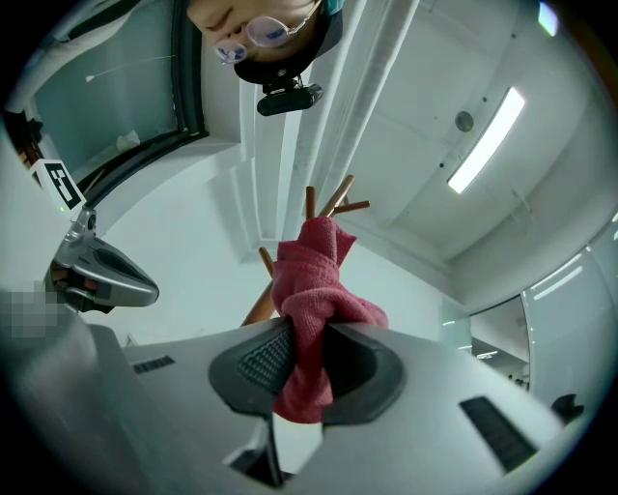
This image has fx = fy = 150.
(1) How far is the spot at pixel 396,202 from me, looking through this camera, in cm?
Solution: 195.1 centimeters.
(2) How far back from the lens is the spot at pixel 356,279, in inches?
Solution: 57.7 inches.
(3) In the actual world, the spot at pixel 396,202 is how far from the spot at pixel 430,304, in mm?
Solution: 1500 millimeters.
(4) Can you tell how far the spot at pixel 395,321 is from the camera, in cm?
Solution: 128.4 centimeters.
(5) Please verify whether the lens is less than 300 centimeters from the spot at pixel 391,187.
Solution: Yes.
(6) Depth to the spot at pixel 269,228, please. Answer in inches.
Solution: 55.3 inches.
